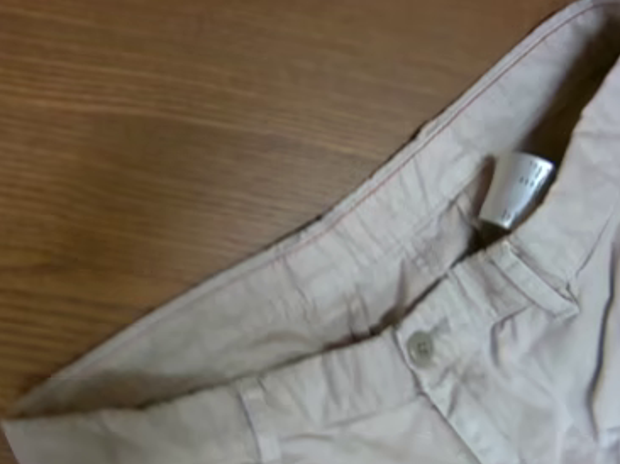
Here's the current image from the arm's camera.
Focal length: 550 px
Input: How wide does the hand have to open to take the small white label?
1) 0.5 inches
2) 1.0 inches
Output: 2)
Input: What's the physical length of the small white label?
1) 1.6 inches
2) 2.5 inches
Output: 1)
